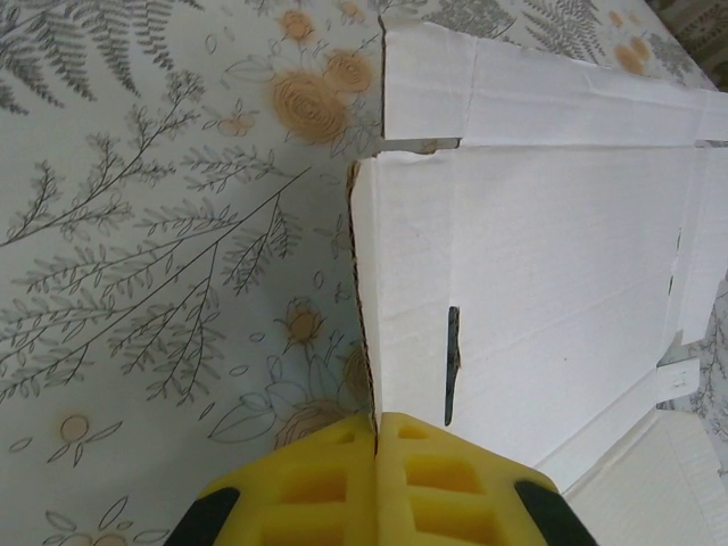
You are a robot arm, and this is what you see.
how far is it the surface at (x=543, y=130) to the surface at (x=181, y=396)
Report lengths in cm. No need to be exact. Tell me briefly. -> distance from the surface at (x=543, y=130) to the surface at (x=181, y=396) is roughly 16 cm
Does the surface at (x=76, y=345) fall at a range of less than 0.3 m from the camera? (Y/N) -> Y
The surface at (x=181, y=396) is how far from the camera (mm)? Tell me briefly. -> Seen from the camera, the surface at (x=181, y=396) lies at a depth of 166 mm.
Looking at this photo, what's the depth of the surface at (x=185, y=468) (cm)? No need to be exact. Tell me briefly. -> The range from the camera to the surface at (x=185, y=468) is 16 cm.
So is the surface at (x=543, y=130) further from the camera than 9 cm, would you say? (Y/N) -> Y
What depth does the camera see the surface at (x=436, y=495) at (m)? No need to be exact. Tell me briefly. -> The range from the camera to the surface at (x=436, y=495) is 0.06 m.
